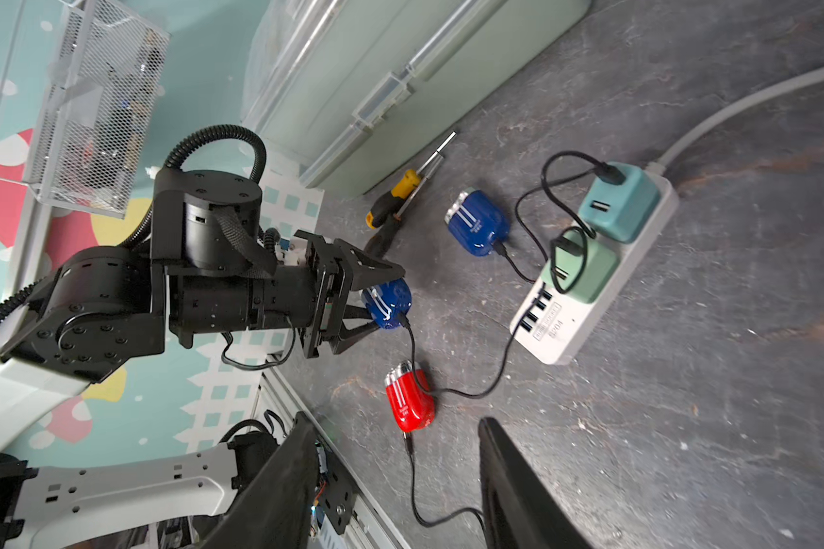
Prompt: relative position of the plug seen at (x=619, y=205) wrt fingertips in gripper coords
Response: 5.7 inches to the right; 1.0 inches up; 5.7 inches forward

Prompt: am i left of the green charger
Response: yep

Prompt: What distance along the pointing axis separates the jaws from the green charger?
Response: 5.6 inches

